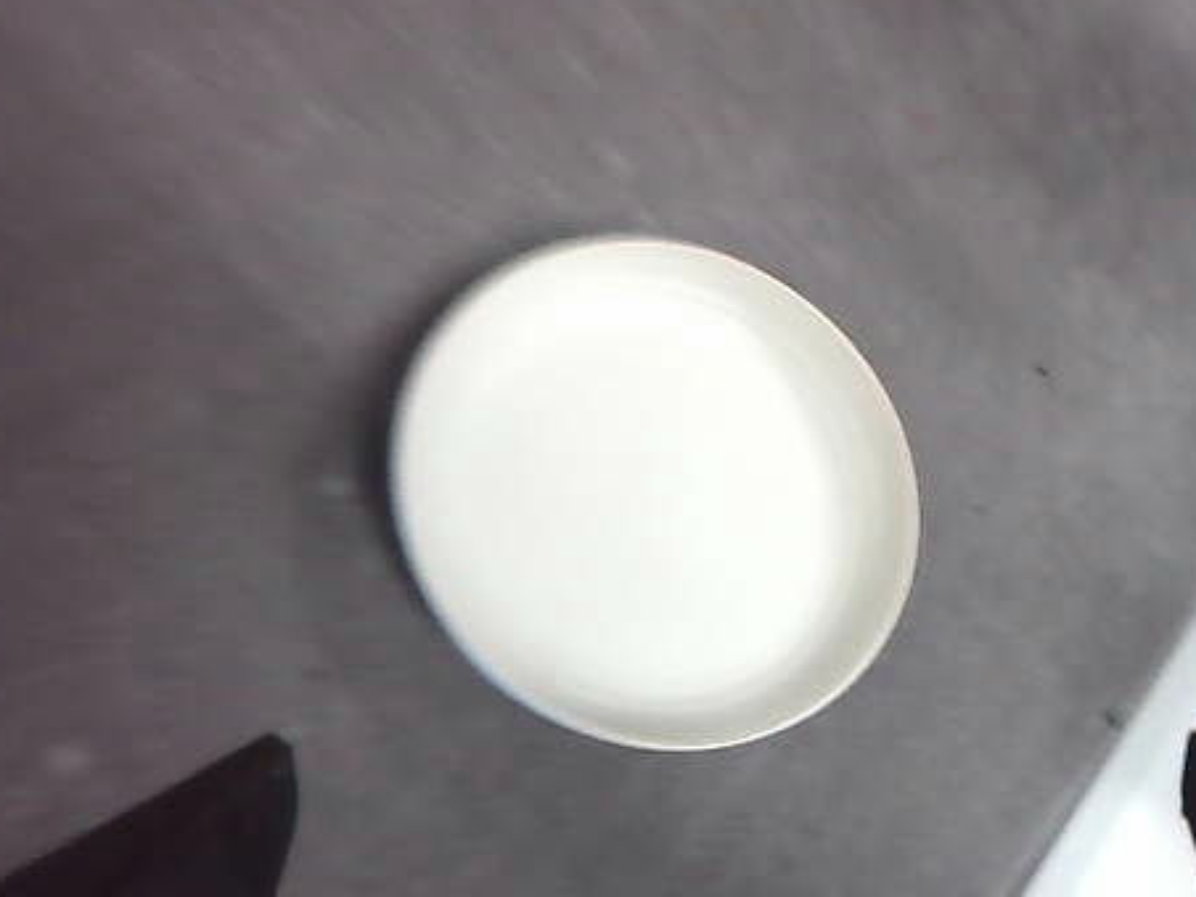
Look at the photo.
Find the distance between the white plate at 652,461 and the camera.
48.2 centimetres
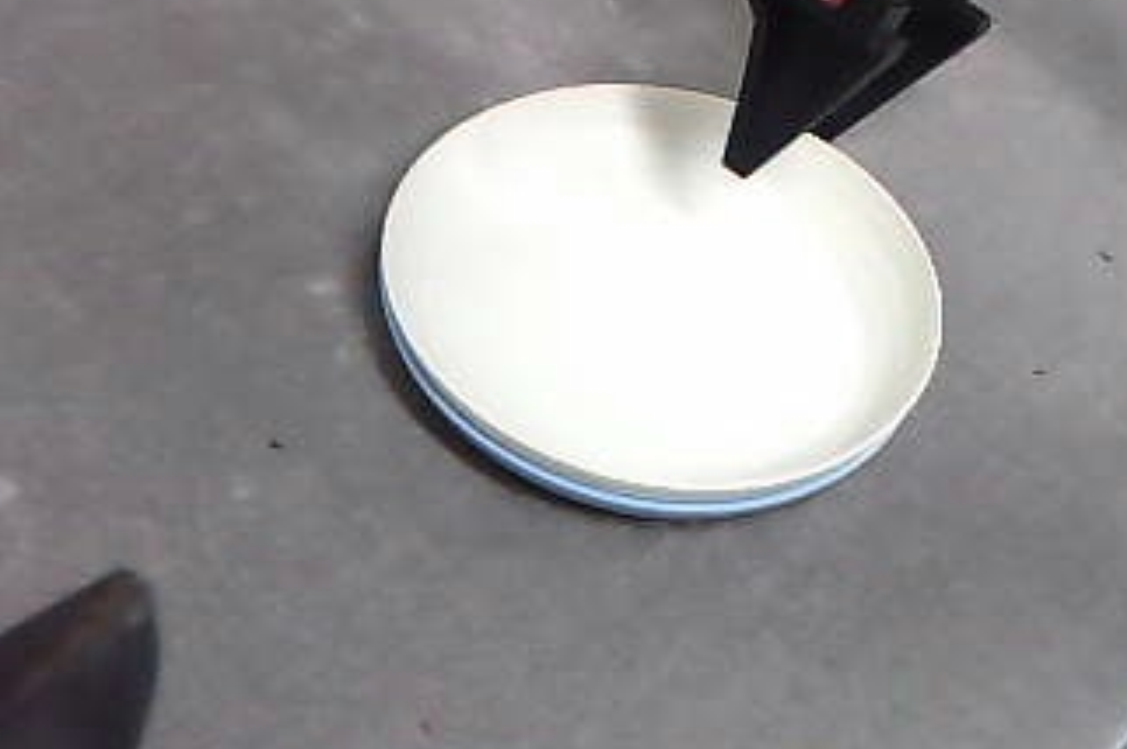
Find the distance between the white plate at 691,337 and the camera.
58.0 centimetres
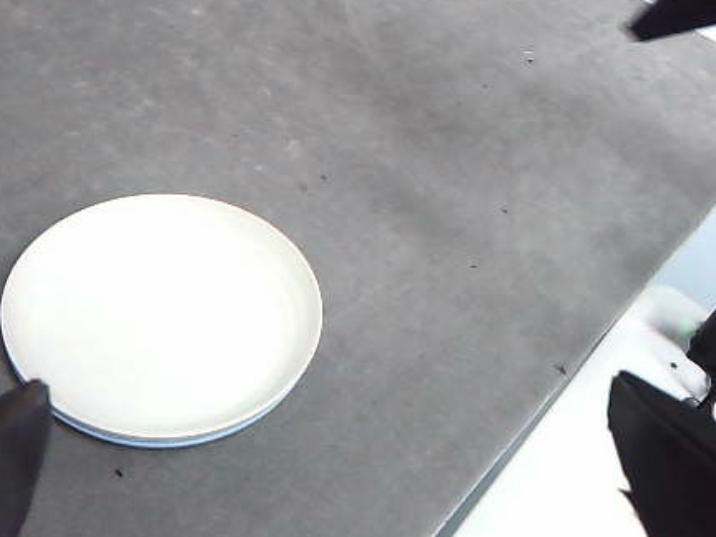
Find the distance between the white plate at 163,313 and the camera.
51.8 centimetres
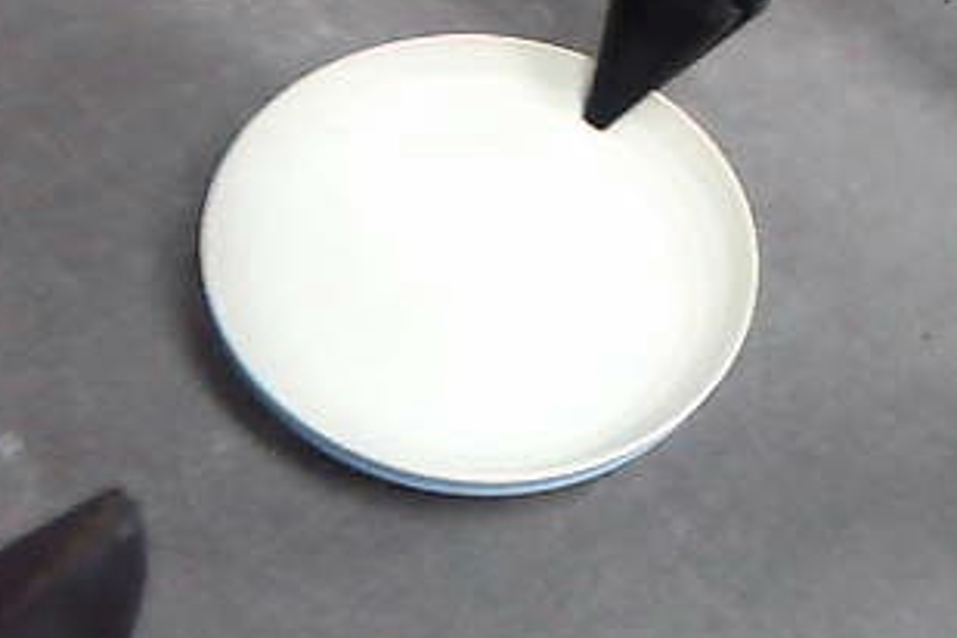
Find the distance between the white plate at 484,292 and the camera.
55.8 centimetres
